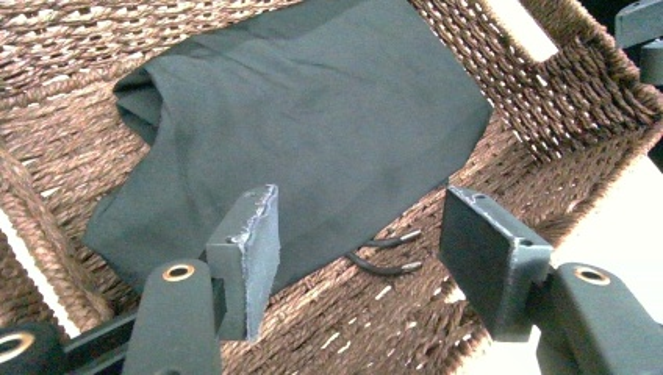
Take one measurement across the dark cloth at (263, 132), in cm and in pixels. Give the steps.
Real span: about 18.1 cm
Edge pixels: (207, 35), (335, 257)
Span in the image = sqrt((335 - 207)^2 + (257 - 35)^2) = 256 px
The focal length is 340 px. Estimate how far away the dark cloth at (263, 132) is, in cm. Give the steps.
Distance from the camera = focal length * real span / span in the image = 340 * 18.1 / 256 = 24.0 cm
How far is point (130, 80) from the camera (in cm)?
19.9
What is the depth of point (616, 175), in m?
0.206
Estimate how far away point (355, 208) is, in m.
0.222
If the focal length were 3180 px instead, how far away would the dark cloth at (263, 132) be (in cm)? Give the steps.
Distance from the camera = focal length * real span / span in the image = 3180 * 18.1 / 256 = 224.8 cm
